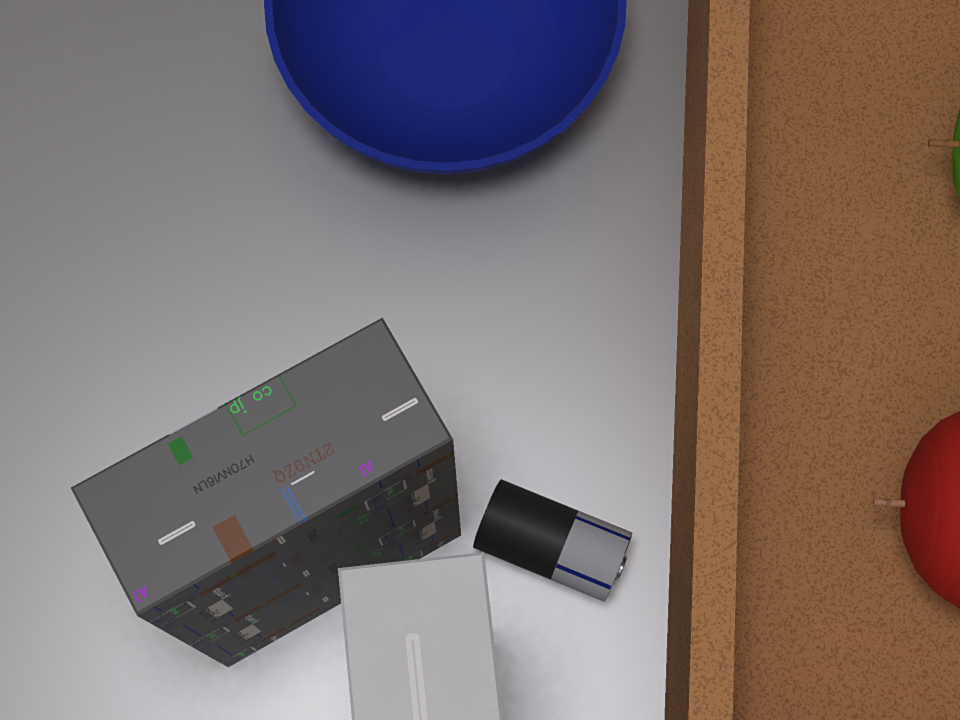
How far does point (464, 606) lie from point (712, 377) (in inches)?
6.35

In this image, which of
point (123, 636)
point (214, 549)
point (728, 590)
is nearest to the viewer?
point (214, 549)

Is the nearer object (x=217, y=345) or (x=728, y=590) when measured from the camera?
(x=728, y=590)

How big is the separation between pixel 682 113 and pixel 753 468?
0.458ft

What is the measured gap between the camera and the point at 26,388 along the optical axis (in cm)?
63.8

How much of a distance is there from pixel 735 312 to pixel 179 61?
0.245 meters

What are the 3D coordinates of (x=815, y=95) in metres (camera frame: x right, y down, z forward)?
(0.127, -0.100, 0.661)

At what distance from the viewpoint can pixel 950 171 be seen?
65.3 centimetres

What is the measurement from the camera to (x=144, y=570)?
45.3 cm

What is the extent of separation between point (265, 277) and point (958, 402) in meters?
0.257

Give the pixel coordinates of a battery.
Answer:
(552, 540)

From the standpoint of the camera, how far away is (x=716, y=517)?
1.799 ft

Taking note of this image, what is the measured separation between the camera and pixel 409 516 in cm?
53.2

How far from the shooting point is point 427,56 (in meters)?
0.666

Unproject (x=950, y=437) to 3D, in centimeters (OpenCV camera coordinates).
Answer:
(15.4, 2.5, 57.1)

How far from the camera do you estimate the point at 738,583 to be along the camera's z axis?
2.018ft

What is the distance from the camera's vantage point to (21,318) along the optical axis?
25.37 inches

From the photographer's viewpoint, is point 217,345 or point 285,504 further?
point 217,345
